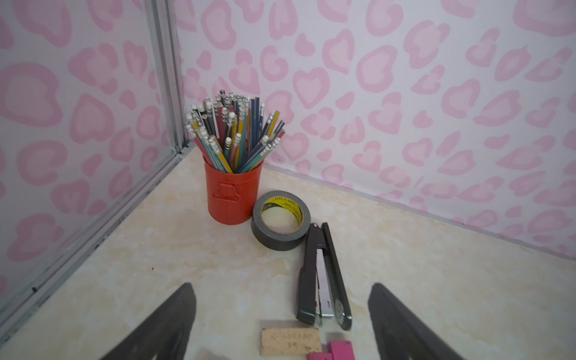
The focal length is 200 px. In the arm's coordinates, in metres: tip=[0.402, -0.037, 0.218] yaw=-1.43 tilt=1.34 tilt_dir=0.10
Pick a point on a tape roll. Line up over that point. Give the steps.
Tape roll: pixel (277, 241)
Spot straight below the gripper: below the image
Error right in the image ≈ 0.029 m
Error up in the image ≈ 0.149 m
Image right, in the arm's axes = (cos(yaw), sin(yaw)) = (cos(-1.43), sin(-1.43)) = (0.140, -0.990)
Image up, in the arm's axes = (-sin(yaw), cos(yaw)) = (0.990, 0.140)
Move = error right · image right + error up · image up = 0.029 · (0.140, -0.990) + 0.149 · (0.990, 0.140) = (0.152, -0.008) m
Target = tip + move = (0.402, -0.037) + (0.152, -0.008) = (0.554, -0.045) m
Length of the move = √(0.152² + (-0.008)²) = 0.152 m
Lined up to begin with (within 0.02 m)? 0.152 ≥ 0.02, so no
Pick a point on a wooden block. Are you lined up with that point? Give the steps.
Wooden block: pixel (290, 341)
Spot straight below the gripper: below the image
Error right in the image ≈ 0.051 m
Error up in the image ≈ 0.028 m
Image right, in the arm's axes = (cos(yaw), sin(yaw)) = (cos(-1.43), sin(-1.43)) = (0.140, -0.990)
Image up, in the arm's axes = (-sin(yaw), cos(yaw)) = (0.990, 0.140)
Move = error right · image right + error up · image up = 0.051 · (0.140, -0.990) + 0.028 · (0.990, 0.140) = (0.035, -0.047) m
Target = tip + move = (0.402, -0.037) + (0.035, -0.047) = (0.437, -0.084) m
Length of the move = √(0.035² + (-0.047)²) = 0.059 m
Lined up (within 0.02 m)? 0.059 ≥ 0.02, so no
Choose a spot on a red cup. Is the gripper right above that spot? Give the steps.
Red cup: pixel (232, 199)
Spot straight below the gripper: below the image
Error right in the image ≈ -0.051 m
Error up in the image ≈ 0.186 m
Image right, in the arm's axes = (cos(yaw), sin(yaw)) = (cos(-1.43), sin(-1.43)) = (0.140, -0.990)
Image up, in the arm's axes = (-sin(yaw), cos(yaw)) = (0.990, 0.140)
Move = error right · image right + error up · image up = -0.051 · (0.140, -0.990) + 0.186 · (0.990, 0.140) = (0.177, 0.077) m
Target = tip + move = (0.402, -0.037) + (0.177, 0.077) = (0.579, 0.040) m
Length of the move = √(0.177² + 0.077²) = 0.193 m
Lined up (within 0.02 m)? 0.193 ≥ 0.02, so no
